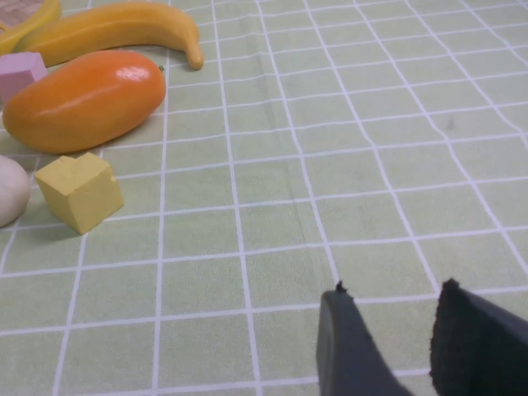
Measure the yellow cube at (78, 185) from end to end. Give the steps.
Physical size ≈ 4.7 cm
Endpoints: (62, 156), (100, 222)
Size in the image = sqrt((100 - 62)^2 + (222 - 156)^2) = 76 px
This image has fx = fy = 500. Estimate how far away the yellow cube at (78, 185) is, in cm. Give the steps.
Depth = focal length * physical size / size in the image = 500 * 4.7 / 76 = 30.9 cm
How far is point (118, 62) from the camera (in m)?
0.360
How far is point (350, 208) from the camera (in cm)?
30.0
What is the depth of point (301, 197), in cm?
31.2
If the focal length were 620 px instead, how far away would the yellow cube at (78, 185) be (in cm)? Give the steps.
Depth = focal length * physical size / size in the image = 620 * 4.7 / 76 = 38.3 cm
